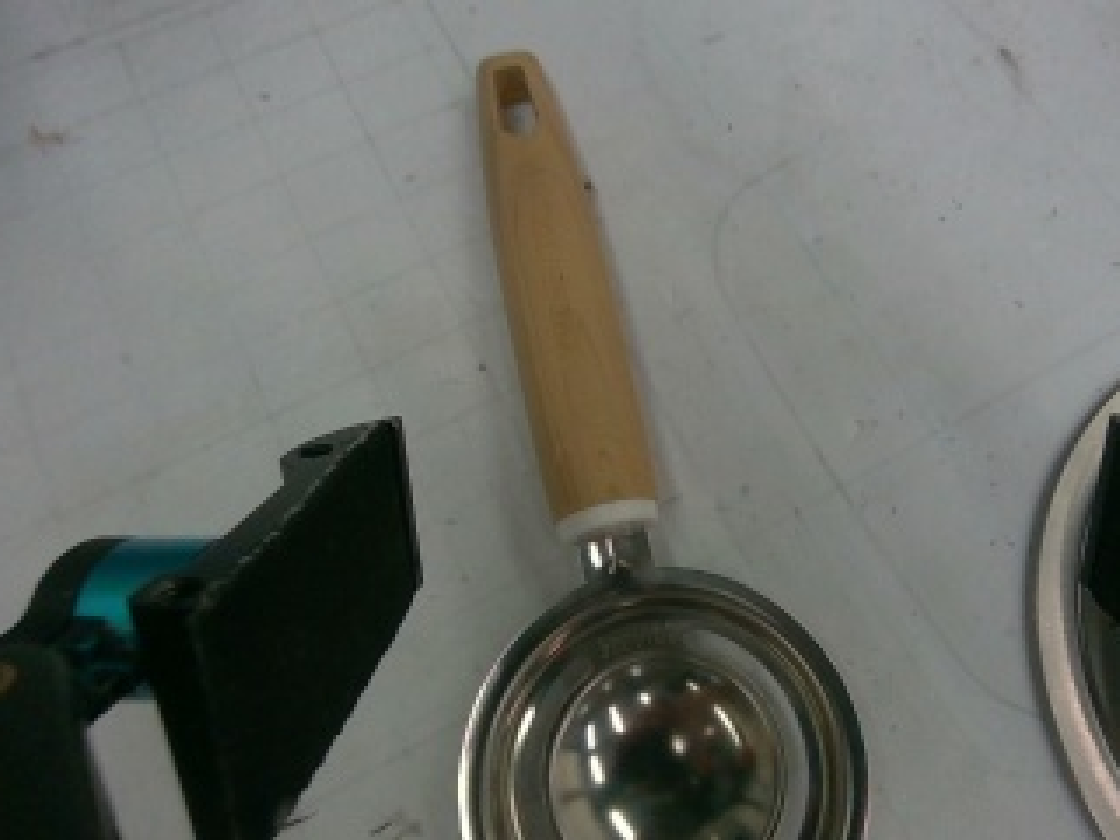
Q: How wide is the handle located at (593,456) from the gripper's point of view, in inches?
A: 1
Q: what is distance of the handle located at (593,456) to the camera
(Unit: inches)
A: 6
